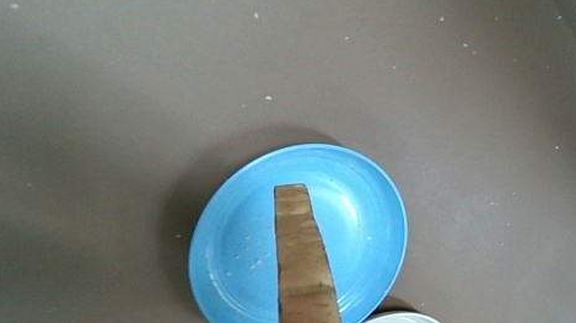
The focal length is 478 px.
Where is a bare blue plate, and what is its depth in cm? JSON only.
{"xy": [234, 263], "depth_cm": 40.8}
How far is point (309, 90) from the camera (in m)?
0.389
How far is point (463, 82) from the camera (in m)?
0.447
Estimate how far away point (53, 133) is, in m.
0.326
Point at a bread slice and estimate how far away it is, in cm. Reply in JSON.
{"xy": [307, 286], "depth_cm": 14.5}
